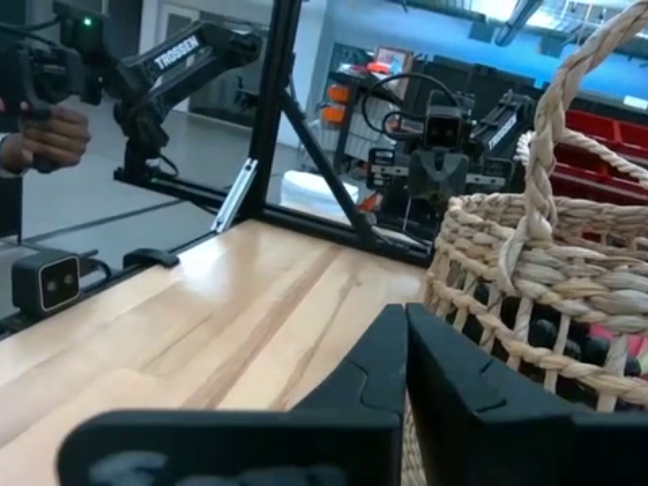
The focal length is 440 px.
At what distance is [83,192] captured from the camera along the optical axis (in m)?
3.195

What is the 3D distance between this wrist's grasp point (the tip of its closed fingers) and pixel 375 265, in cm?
61.0

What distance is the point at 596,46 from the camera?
14.7 cm

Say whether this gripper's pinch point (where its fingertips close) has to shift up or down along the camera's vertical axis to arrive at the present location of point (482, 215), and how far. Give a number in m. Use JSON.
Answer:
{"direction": "up", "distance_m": 0.043}

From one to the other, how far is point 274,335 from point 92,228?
252.5 centimetres

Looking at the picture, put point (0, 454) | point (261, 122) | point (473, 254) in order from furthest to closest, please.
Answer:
point (261, 122) > point (0, 454) > point (473, 254)

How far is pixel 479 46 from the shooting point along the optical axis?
445.4cm

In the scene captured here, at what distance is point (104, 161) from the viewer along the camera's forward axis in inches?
160.04

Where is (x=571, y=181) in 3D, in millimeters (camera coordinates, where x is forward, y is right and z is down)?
(3566, 2121, -527)

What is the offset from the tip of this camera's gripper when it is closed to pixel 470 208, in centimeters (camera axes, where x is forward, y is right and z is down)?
(24.4, 10.1, -4.8)

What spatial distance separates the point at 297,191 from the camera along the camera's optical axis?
7.755ft

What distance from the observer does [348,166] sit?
2722 millimetres

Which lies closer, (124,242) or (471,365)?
(471,365)

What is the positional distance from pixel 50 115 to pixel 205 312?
393 millimetres

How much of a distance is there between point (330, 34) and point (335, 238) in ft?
15.387

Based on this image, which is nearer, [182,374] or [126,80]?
[182,374]

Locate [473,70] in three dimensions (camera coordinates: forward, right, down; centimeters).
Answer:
(391.4, 137.4, -158.3)

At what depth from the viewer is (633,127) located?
3.546 m

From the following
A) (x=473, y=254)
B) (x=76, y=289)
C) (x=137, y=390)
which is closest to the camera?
(x=473, y=254)

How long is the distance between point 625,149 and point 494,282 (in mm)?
4218

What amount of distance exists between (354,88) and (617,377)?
2558 mm

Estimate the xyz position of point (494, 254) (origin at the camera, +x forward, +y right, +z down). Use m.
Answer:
(0.214, 0.086, 0.006)

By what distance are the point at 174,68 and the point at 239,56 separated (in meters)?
0.126

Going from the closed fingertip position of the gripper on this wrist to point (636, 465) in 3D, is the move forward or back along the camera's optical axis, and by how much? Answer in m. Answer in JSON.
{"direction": "back", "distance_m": 0.074}

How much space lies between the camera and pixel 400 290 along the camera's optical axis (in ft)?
2.064

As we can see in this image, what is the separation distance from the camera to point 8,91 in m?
0.614

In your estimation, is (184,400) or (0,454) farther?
(184,400)
